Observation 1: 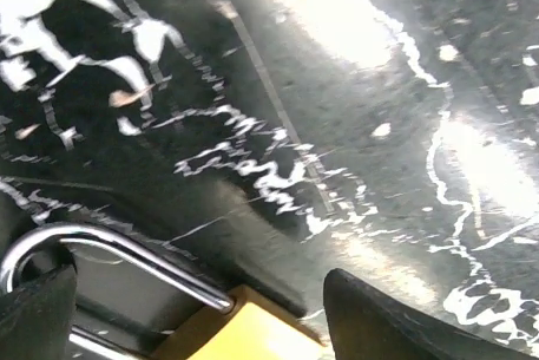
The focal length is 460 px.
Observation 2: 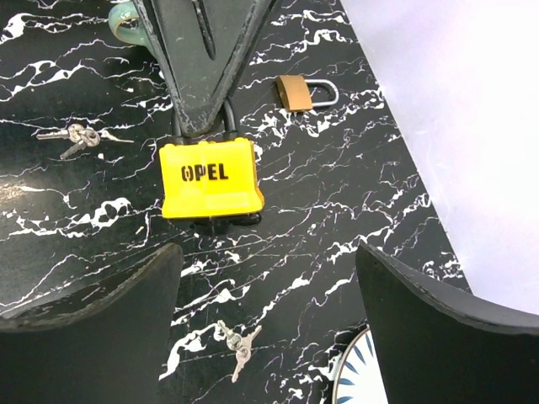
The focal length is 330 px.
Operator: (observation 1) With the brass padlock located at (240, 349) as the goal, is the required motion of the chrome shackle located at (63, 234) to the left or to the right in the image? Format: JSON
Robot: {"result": "right"}
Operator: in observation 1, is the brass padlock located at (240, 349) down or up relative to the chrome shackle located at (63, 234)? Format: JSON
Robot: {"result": "down"}
